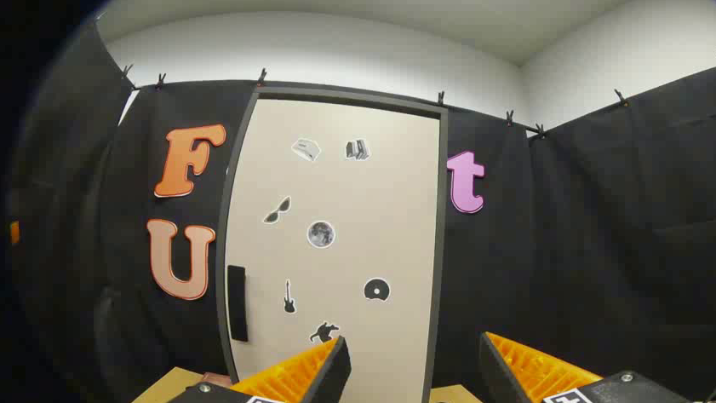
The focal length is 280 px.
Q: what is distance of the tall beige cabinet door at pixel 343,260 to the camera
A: 17.9 inches
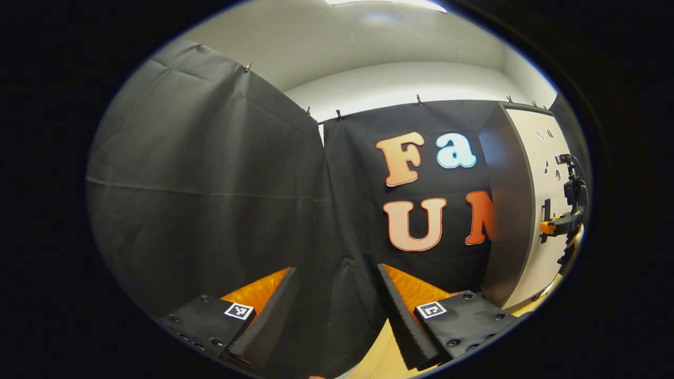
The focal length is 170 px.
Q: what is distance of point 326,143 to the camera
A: 40.3 inches
